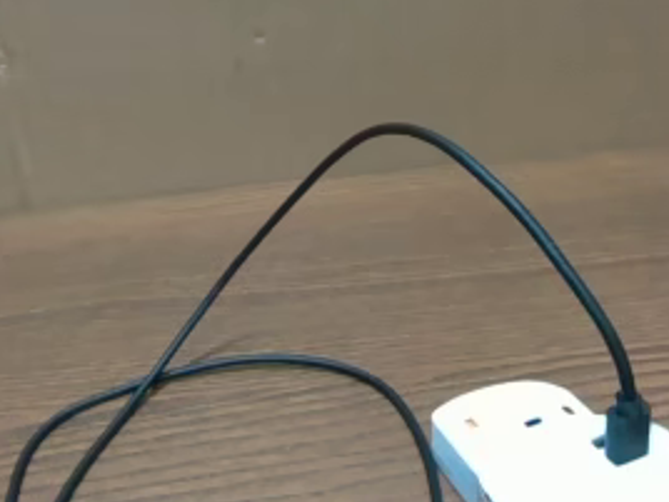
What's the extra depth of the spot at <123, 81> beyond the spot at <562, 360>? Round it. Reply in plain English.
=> It's 7 in farther away.
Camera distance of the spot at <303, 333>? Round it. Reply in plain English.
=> Around 18 in.
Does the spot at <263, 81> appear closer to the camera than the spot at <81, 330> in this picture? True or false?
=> false
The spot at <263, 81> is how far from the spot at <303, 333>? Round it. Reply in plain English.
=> Around 9 in.
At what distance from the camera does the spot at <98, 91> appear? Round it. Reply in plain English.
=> The spot at <98, 91> sits about 24 in away.
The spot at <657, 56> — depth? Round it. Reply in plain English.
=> 25 in from the camera.
